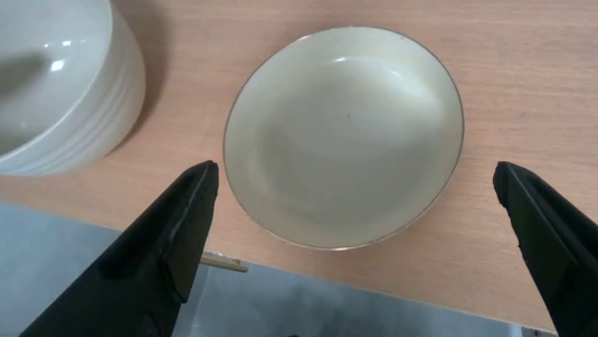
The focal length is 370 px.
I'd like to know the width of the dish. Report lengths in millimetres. 147 millimeters
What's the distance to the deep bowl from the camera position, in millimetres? 286 millimeters
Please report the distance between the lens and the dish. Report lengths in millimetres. 229 millimeters
